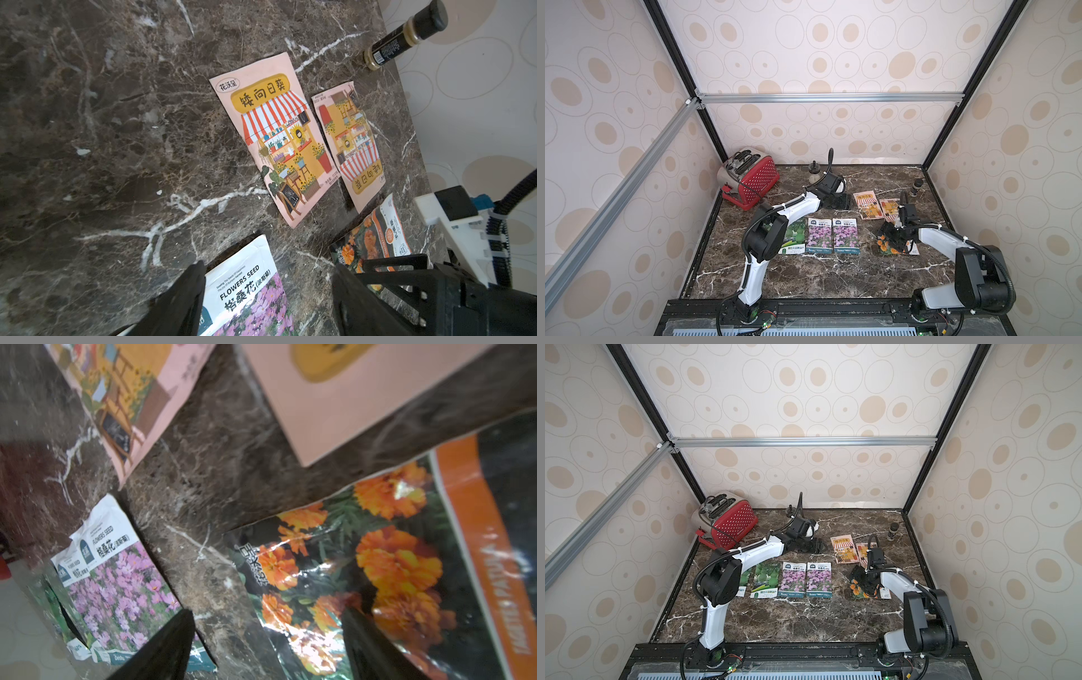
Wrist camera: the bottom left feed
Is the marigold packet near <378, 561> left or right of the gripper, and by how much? right by 45 millimeters
